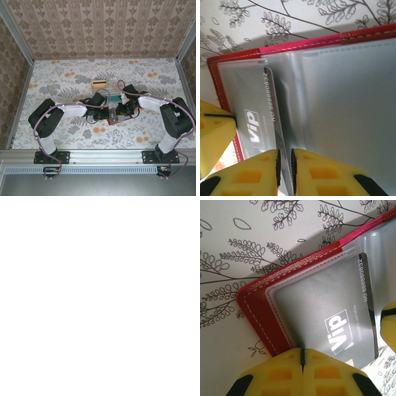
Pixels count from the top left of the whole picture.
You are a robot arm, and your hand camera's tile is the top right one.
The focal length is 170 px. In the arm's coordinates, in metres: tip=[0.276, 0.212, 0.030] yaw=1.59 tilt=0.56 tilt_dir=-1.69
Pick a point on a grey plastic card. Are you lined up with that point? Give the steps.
Grey plastic card: at (255, 109)
Going straight down, the gripper lands at: (294, 146)
Error right in the image ≈ -0.028 m
Error up in the image ≈ 0.018 m
Image right, in the arm's axes = (cos(yaw), sin(yaw)) = (cos(1.59), sin(1.59)) = (-0.019, 1.000)
Image up, in the arm's axes = (-sin(yaw), cos(yaw)) = (-1.000, -0.019)
Move = error right × image right + error up × image up = -0.028 × (-0.019, 1.000) + 0.018 × (-1.000, -0.019) = (-0.017, -0.028) m
New position = tip + move = (0.276, 0.212) + (-0.017, -0.028) = (0.259, 0.184) m
Distance to move = √((-0.017)² + (-0.028)²) = 0.033 m
Lined up (within 0.02 m)? 0.033 ≥ 0.02, so no
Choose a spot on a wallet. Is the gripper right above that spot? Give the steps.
Wallet: at (317, 44)
Going straight down, the gripper lands at: (294, 146)
Error right in the image ≈ 0.010 m
Error up in the image ≈ 0.059 m
Image right, in the arm's axes = (cos(yaw), sin(yaw)) = (cos(1.59), sin(1.59)) = (-0.019, 1.000)
Image up, in the arm's axes = (-sin(yaw), cos(yaw)) = (-1.000, -0.019)
Move = error right × image right + error up × image up = 0.010 × (-0.019, 1.000) + 0.059 × (-1.000, -0.019) = (-0.059, 0.009) m
New position = tip + move = (0.276, 0.212) + (-0.059, 0.009) = (0.217, 0.221) m
Distance to move = √((-0.059)² + 0.009²) = 0.060 m
Lined up (within 0.02 m)? 0.060 ≥ 0.02, so no
